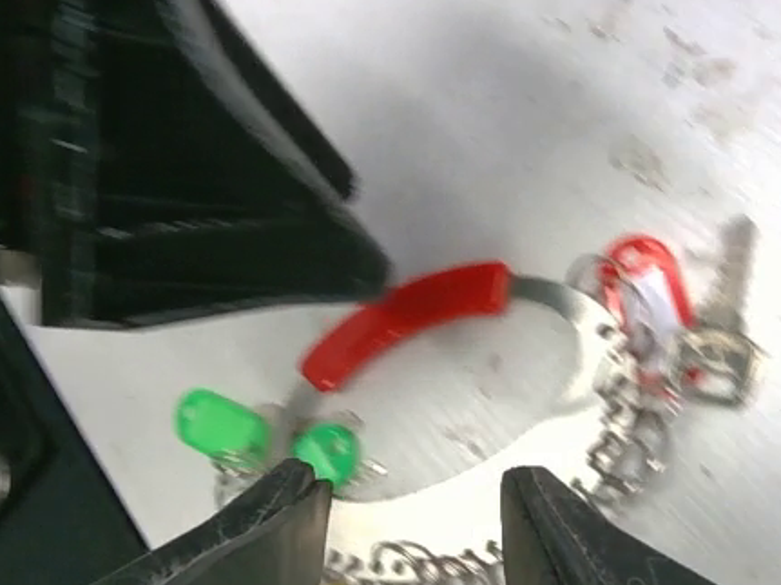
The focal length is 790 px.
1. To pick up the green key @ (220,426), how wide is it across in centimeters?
Roughly 2.3 centimeters.
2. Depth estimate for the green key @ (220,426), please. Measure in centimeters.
Estimated at 29.1 centimeters.
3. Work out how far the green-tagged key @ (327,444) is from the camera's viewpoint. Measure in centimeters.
Roughly 27.4 centimeters from the viewpoint.
